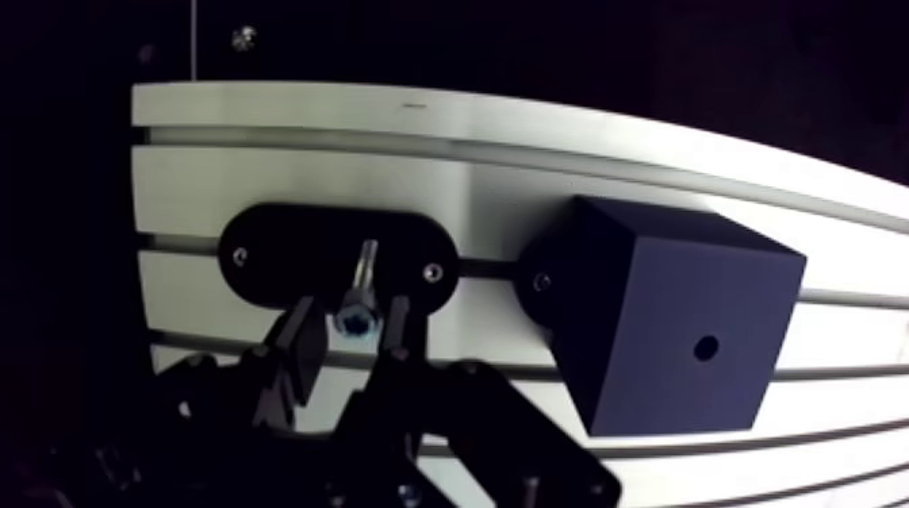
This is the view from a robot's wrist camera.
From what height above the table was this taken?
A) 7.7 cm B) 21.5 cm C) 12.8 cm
B
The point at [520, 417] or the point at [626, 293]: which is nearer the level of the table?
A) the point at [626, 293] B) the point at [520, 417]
A
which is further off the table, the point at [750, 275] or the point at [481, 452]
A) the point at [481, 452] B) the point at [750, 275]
A
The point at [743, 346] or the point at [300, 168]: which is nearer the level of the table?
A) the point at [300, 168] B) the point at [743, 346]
A
